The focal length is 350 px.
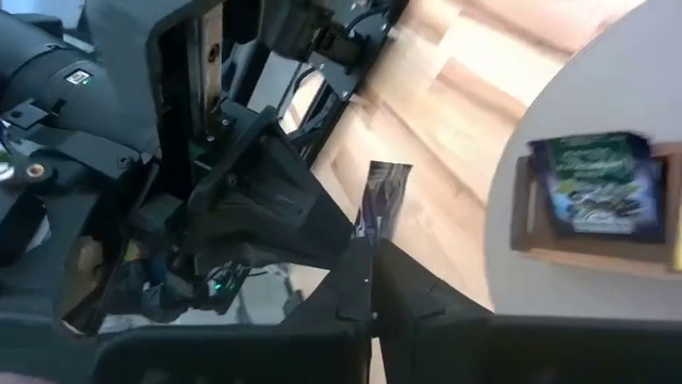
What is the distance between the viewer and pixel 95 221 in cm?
12.1

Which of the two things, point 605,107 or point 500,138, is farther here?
point 500,138

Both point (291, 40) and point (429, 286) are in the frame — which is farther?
point (291, 40)

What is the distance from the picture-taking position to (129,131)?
131 mm

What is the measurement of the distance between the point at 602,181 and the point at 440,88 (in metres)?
0.225

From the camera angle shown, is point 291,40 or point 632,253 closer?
point 632,253

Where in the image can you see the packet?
(386,192)

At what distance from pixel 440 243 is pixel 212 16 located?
0.324 meters

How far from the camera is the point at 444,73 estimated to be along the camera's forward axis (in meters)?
0.403

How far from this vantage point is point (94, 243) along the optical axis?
0.404 ft

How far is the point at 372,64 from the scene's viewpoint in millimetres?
513

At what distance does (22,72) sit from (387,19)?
44.3cm

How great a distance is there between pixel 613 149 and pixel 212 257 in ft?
0.766

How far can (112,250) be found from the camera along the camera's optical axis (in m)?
0.136

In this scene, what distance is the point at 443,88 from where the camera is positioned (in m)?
0.400

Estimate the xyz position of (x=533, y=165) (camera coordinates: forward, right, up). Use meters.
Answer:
(0.245, 0.139, 0.020)

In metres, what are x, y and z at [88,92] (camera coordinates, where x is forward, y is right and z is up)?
(0.135, -0.098, 0.040)

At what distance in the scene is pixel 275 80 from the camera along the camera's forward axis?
0.807 metres
